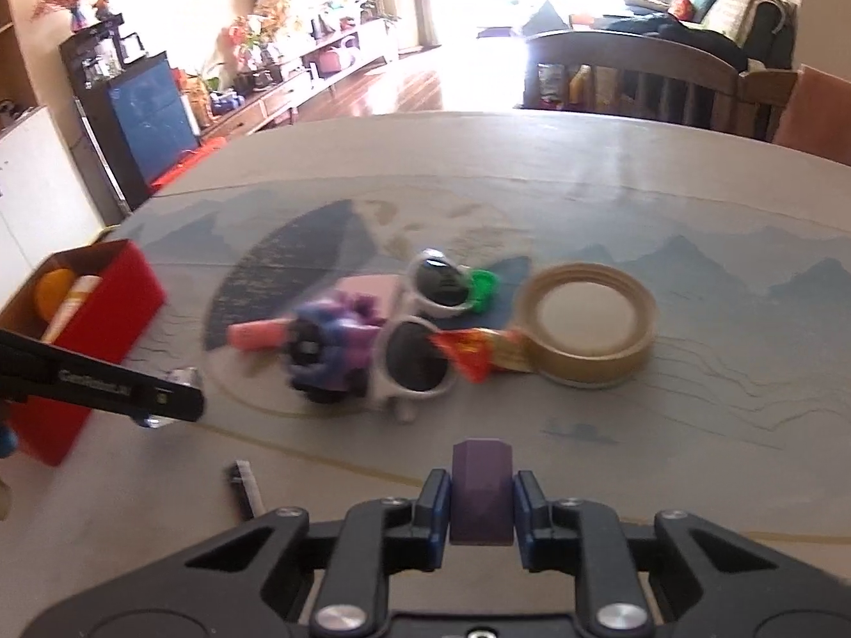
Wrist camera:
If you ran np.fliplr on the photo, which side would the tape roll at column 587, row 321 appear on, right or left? left
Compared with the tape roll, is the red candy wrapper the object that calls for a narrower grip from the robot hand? yes
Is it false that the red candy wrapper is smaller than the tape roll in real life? no
